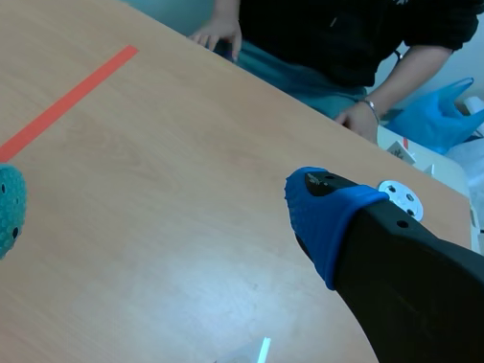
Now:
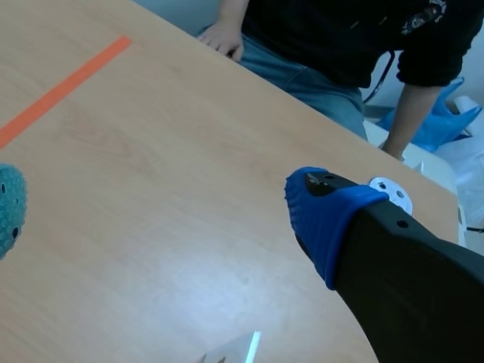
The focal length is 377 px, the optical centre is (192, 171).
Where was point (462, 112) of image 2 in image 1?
[472, 113]
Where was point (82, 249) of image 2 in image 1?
[91, 257]
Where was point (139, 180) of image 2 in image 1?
[147, 187]
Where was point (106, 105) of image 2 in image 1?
[113, 114]
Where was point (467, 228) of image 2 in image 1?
[481, 231]
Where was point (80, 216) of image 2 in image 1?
[88, 224]
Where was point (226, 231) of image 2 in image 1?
[234, 237]
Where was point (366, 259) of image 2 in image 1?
on the gripper
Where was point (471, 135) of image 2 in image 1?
[482, 136]
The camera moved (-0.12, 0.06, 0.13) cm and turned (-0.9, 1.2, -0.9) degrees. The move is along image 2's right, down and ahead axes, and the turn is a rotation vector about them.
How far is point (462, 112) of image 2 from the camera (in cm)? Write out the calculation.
Same point in image 1: (472, 113)
Lens distortion: too large to triangulate
Estimated depth ~ 147.7 cm
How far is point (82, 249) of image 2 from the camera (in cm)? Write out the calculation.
Same point in image 1: (91, 257)
Lens distortion: small
Without the rotation = (91, 257) rotated by (0.9, -1.2, 0.9) degrees = (82, 250)
Disparity in y = 250 - 249 = 1 px, too small to triangulate
Estimated depth ~ 37.9 cm
